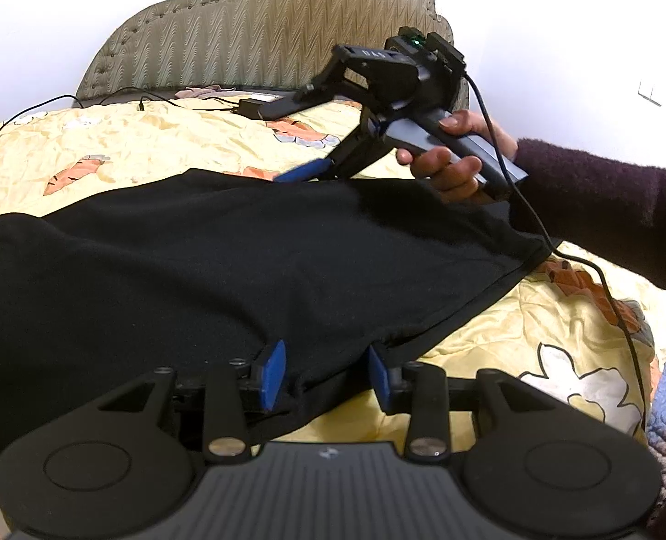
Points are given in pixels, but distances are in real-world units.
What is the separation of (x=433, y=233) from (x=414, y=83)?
13.1 centimetres

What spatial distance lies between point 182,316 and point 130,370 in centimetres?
3.8

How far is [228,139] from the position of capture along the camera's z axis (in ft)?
1.356

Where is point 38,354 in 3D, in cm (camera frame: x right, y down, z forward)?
(-13.6, 4.0, 11.2)

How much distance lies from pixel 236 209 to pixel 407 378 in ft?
0.605

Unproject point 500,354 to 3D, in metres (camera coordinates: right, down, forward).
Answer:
(0.102, 0.051, 0.186)

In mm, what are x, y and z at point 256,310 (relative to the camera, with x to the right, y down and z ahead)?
(-38, 20, 167)

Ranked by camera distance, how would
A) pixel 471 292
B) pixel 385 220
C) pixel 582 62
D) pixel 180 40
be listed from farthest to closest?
pixel 582 62
pixel 180 40
pixel 385 220
pixel 471 292

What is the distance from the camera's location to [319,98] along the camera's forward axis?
0.772ft

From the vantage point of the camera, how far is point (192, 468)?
0.174 ft

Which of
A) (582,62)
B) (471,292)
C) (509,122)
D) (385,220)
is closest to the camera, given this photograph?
(471,292)

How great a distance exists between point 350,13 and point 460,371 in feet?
4.527

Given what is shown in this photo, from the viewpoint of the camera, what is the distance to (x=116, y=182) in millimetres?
269

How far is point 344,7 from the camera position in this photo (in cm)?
103.0

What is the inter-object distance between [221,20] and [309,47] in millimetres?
358

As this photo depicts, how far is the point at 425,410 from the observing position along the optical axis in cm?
7.5

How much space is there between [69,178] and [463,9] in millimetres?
2018

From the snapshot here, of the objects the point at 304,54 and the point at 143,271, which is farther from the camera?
the point at 304,54

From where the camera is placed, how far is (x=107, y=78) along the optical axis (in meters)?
0.709

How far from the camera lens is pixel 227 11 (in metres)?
0.811

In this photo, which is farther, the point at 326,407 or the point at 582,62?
the point at 582,62

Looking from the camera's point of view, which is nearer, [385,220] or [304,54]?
[385,220]

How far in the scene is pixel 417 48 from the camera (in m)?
0.259
